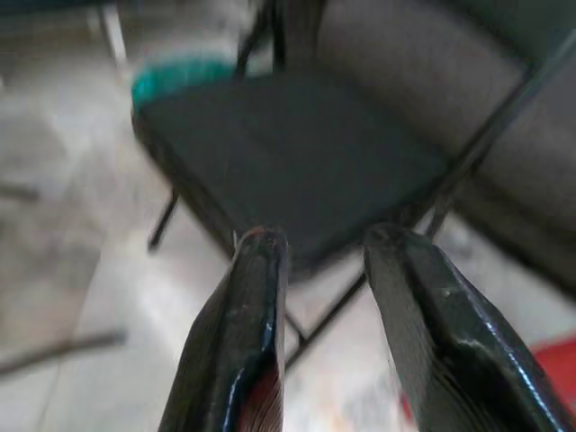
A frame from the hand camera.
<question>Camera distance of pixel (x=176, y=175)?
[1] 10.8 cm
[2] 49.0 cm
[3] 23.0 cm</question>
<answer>[2] 49.0 cm</answer>
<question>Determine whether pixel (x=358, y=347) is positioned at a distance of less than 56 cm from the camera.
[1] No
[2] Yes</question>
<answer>[1] No</answer>
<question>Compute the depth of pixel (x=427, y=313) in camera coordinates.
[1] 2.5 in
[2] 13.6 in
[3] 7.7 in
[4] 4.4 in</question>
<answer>[1] 2.5 in</answer>
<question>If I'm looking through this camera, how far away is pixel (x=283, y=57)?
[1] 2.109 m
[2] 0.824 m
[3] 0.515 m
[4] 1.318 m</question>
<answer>[2] 0.824 m</answer>
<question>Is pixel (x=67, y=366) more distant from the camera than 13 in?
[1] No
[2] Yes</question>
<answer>[2] Yes</answer>
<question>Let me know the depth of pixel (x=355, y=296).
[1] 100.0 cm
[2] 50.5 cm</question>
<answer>[2] 50.5 cm</answer>
